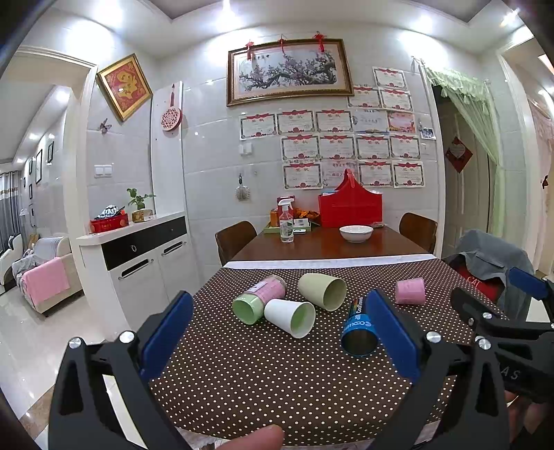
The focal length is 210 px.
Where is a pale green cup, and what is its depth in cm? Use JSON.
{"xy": [321, 290], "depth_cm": 44.0}
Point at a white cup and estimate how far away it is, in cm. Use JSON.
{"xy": [291, 317], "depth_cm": 36.1}
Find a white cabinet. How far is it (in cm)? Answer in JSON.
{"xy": [138, 256], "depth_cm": 110.5}
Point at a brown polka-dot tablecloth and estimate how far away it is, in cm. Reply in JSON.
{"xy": [277, 387], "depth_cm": 26.0}
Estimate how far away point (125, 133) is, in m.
1.246
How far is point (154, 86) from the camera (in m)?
1.438
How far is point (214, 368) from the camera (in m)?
0.302
